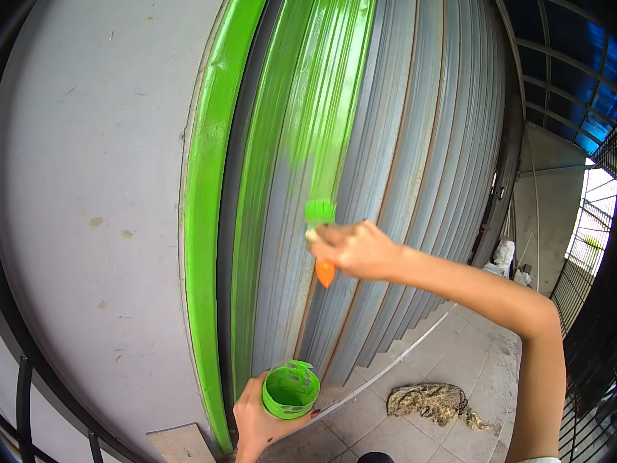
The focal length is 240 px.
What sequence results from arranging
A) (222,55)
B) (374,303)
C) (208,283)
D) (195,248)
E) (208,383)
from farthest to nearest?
(374,303) → (208,383) → (208,283) → (195,248) → (222,55)

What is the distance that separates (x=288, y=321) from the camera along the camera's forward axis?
48.3 centimetres

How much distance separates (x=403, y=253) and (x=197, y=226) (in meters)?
0.239

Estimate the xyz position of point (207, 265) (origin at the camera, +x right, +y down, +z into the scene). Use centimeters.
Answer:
(-11.7, 3.9, 25.7)

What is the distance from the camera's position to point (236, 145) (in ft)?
0.911

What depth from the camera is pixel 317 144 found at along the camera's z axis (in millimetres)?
374

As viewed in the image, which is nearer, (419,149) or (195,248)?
(195,248)

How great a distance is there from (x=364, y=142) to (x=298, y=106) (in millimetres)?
169

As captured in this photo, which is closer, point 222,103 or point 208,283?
point 222,103

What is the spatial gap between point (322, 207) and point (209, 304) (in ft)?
0.769

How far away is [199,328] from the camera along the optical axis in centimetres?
27.1

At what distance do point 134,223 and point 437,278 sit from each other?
1.104ft

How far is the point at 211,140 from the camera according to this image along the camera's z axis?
20.8 centimetres

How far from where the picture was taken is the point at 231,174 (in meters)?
0.291

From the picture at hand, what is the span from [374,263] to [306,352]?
500mm

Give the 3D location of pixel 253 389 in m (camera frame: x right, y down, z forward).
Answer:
(-0.078, 0.224, 0.277)

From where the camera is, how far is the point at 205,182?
0.222 meters

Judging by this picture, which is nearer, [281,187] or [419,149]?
[281,187]

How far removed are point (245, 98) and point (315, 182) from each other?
18.2cm

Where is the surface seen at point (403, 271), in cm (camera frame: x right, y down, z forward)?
(11.3, 4.7, 26.3)

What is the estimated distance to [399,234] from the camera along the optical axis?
0.628m

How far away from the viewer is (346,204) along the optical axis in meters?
0.506

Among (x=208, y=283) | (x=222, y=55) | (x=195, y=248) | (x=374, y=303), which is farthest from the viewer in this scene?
(x=374, y=303)
